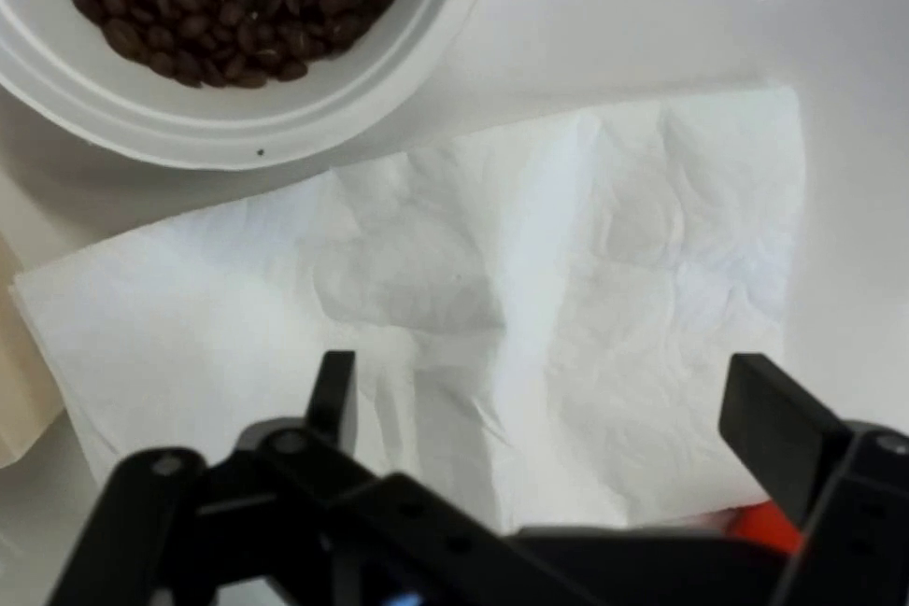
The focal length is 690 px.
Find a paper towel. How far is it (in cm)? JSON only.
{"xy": [618, 240], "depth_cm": 25.9}
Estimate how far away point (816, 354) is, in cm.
28.5
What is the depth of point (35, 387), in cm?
22.4
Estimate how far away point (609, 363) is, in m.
0.27
